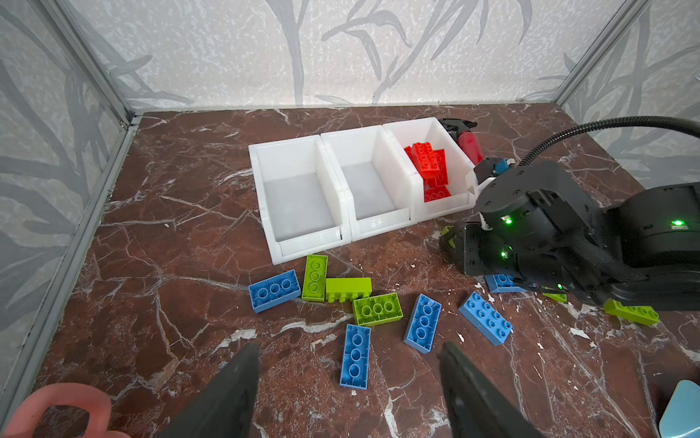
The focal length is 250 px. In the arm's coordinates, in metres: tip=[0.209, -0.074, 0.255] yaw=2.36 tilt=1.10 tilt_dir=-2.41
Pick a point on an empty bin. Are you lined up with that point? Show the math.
Empty bin: at (378, 223)
Going straight down, the gripper lands at: (323, 394)
Offset right in the image ≈ 0.076 m
Offset up in the image ≈ 0.208 m
Image right, in the arm's axes = (cos(yaw), sin(yaw)) = (cos(2.36), sin(2.36)) = (-0.710, 0.704)
Image up, in the arm's axes = (-sin(yaw), cos(yaw)) = (-0.704, -0.710)
Move = offset right × image right + offset up × image up = 0.076 × (-0.710, 0.704) + 0.208 × (-0.704, -0.710) = (-0.200, -0.094) m
Target = tip + move = (0.209, -0.074) + (-0.200, -0.094) = (0.009, -0.168) m
Distance to move = √((-0.200)² + (-0.094)²) = 0.221 m
Lined up (within 0.02 m)? 0.221 ≥ 0.02, so no
